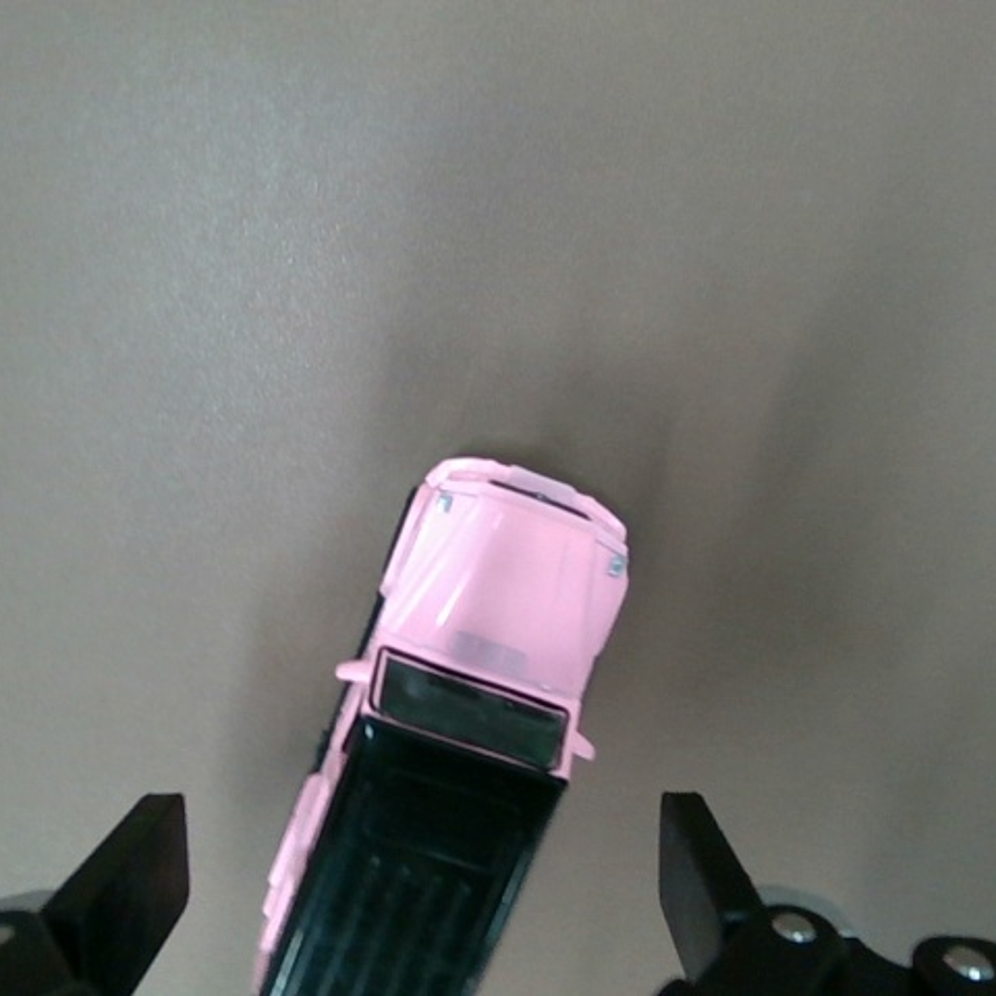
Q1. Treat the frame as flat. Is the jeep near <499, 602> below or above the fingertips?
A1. above

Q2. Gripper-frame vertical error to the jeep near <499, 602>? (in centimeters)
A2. 4.2 up

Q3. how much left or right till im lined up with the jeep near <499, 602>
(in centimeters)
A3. 1.5 to the right

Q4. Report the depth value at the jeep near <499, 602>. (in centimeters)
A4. 16.9

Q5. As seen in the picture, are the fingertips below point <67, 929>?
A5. no

